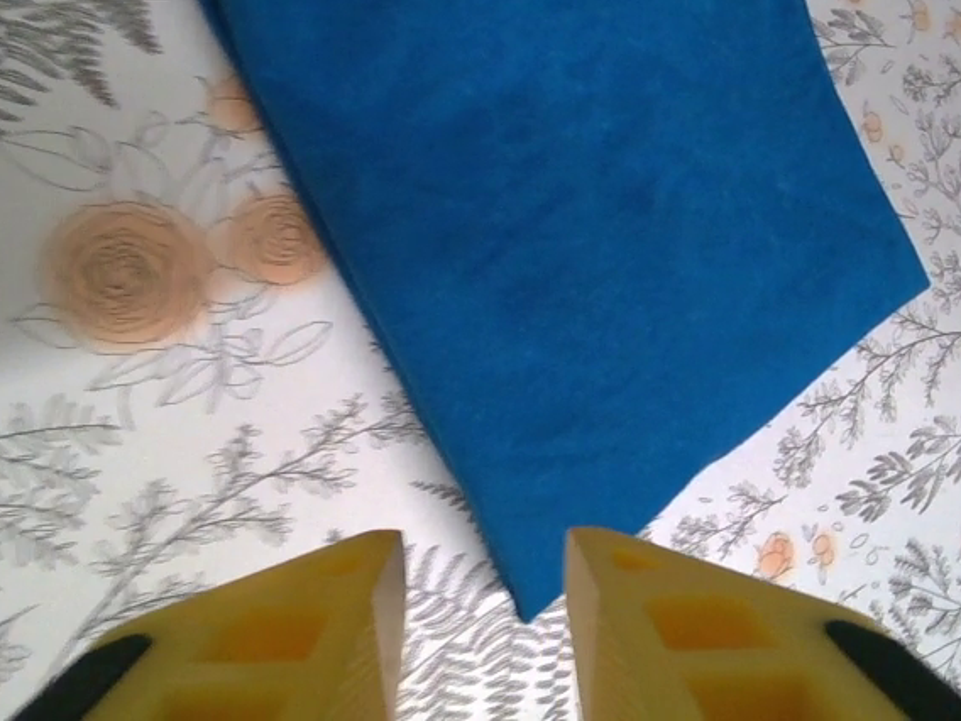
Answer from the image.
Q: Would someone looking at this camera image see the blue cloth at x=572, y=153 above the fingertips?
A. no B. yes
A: B
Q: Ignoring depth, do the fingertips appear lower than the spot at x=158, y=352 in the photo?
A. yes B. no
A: A
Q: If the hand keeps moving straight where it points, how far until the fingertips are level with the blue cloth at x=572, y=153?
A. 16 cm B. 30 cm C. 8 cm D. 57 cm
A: A
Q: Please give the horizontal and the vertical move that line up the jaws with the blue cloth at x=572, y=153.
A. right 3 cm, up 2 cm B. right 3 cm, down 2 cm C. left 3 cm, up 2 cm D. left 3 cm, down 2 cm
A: A
